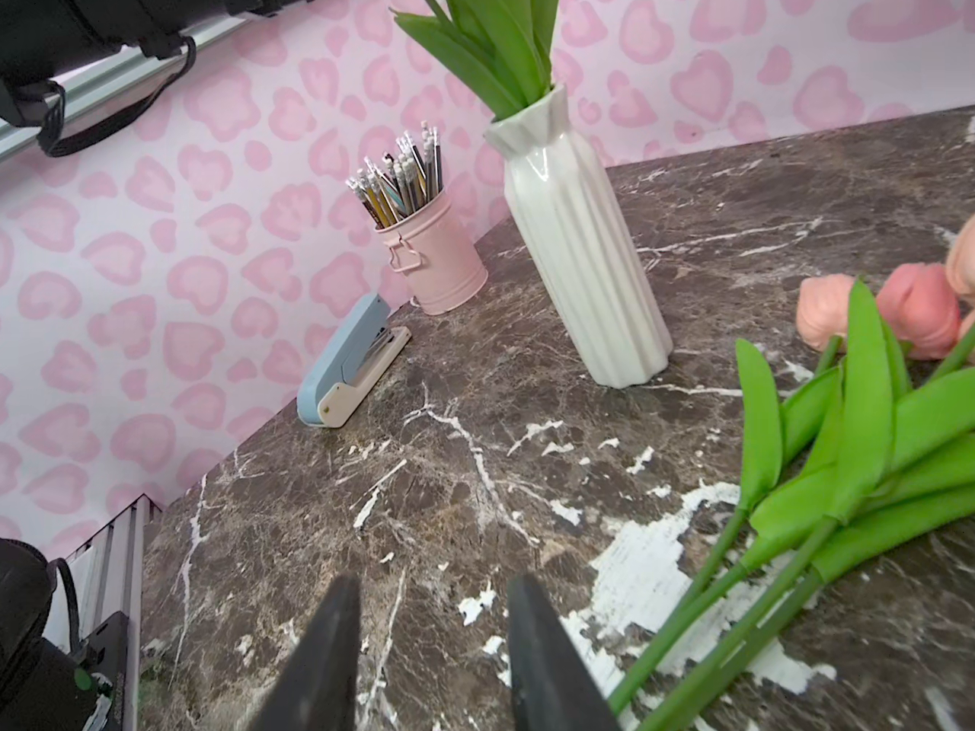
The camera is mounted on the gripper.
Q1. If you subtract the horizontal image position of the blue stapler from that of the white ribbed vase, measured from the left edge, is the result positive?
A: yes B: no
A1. A

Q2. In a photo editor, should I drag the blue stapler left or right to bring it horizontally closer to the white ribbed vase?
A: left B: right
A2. B

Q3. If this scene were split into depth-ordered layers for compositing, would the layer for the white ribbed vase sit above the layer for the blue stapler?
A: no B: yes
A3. B

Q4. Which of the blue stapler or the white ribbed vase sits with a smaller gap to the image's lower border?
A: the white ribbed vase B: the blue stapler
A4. B

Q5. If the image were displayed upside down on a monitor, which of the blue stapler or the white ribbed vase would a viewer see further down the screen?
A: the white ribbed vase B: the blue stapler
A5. A

